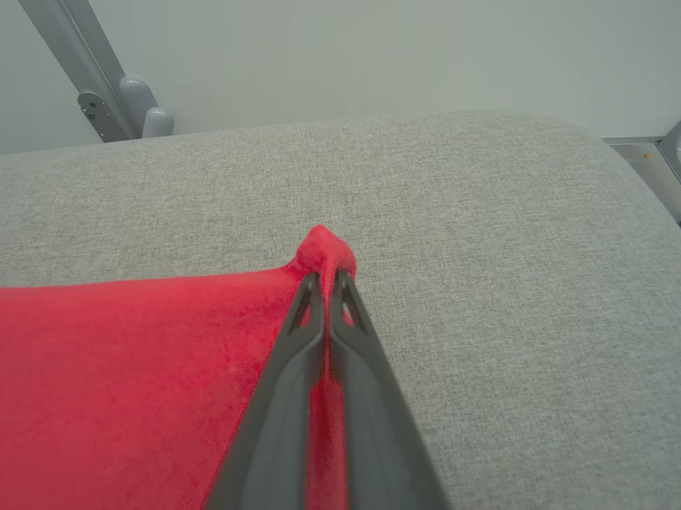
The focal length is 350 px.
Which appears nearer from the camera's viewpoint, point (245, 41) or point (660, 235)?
point (660, 235)

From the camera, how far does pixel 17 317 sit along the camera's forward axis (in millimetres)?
146

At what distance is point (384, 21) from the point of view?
45.2cm

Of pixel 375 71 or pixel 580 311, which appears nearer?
pixel 580 311

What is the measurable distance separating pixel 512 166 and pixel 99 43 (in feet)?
1.66

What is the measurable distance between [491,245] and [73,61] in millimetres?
545

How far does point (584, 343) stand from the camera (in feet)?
0.57

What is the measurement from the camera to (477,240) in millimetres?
200

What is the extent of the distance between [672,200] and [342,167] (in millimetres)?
802

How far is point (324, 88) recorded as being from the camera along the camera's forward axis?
52.3 cm

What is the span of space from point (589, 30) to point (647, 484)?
583 mm

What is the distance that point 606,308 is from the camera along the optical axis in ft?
0.61

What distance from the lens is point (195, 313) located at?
14.8 centimetres

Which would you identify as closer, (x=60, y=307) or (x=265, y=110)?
(x=60, y=307)

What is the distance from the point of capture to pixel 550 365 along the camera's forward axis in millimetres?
166

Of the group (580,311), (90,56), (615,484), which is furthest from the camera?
(90,56)

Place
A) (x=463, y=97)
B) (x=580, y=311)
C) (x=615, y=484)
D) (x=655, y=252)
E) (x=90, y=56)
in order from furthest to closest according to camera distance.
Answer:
(x=463, y=97), (x=90, y=56), (x=655, y=252), (x=580, y=311), (x=615, y=484)

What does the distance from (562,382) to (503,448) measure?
43mm

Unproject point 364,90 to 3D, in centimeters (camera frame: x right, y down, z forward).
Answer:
(3.7, -25.1, 53.5)

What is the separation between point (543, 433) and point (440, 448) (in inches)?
1.78

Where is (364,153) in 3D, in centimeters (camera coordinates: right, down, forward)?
(1.6, -6.8, 23.5)

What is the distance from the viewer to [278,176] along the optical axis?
21.8 cm

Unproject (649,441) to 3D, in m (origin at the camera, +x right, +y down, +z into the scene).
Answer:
(0.133, 0.080, 0.154)
